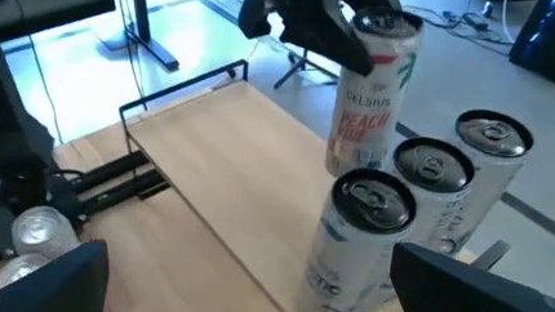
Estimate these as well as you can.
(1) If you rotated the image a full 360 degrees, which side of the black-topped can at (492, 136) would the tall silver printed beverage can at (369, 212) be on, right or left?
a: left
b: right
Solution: a: left
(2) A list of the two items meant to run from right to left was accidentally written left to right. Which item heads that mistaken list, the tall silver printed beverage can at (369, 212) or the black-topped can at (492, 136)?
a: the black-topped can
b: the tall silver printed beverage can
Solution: b: the tall silver printed beverage can
